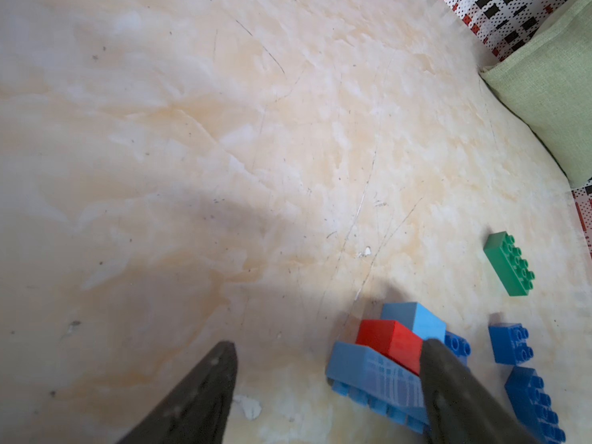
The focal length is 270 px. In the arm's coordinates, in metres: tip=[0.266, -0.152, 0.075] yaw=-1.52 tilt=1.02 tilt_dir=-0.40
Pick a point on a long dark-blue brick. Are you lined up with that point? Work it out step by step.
Long dark-blue brick: pixel (534, 405)
Going straight down, the gripper lands at: (256, 344)
Offset right in the image ≈ 0.263 m
Offset up in the image ≈ -0.056 m
Image right, in the arm's axes = (cos(yaw), sin(yaw)) = (cos(-1.52), sin(-1.52)) = (0.051, -0.999)
Image up, in the arm's axes = (-sin(yaw), cos(yaw)) = (0.999, 0.051)
Move = offset right * image right + offset up * image up = 0.263 * (0.051, -0.999) + (-0.056) * (0.999, 0.051) = (-0.043, -0.266) m
New position = tip + move = (0.266, -0.152) + (-0.043, -0.266) = (0.223, -0.418) m
Distance to move = sqrt((-0.043)^2 + (-0.266)^2) = 0.269 m
Lined up (within 0.02 m)? 0.269 >= 0.02, so no
